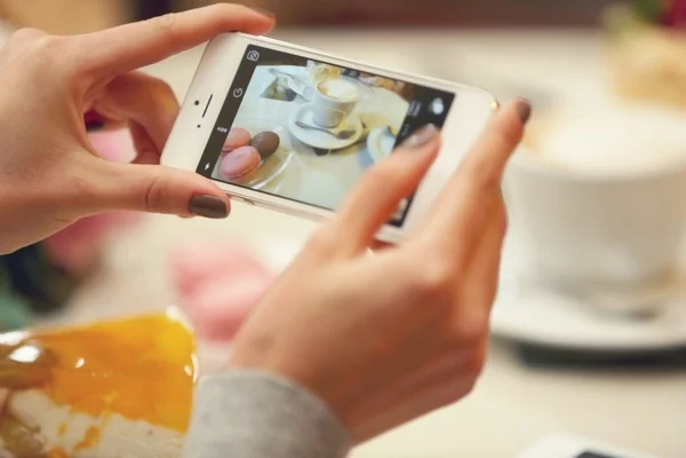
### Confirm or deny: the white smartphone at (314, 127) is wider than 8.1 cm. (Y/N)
N

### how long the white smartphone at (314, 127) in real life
11 cm

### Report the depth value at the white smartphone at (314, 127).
51 cm

